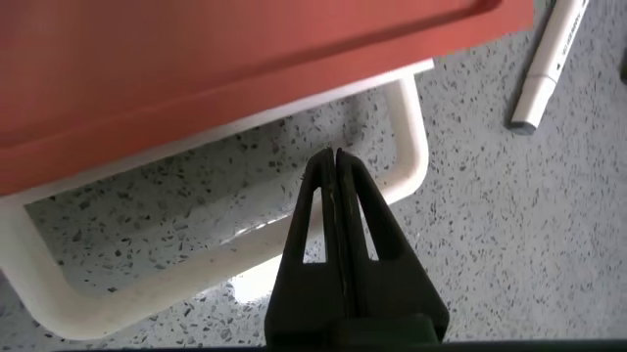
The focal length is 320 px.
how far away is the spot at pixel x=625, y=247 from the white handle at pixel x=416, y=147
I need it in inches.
11.9 in
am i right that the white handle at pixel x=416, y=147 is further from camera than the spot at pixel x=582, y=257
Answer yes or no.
no
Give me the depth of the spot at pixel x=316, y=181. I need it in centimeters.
11.3 cm
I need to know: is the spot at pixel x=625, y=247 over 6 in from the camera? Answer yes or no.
yes
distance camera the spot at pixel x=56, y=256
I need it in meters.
0.127 m
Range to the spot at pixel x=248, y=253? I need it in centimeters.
11.1 cm
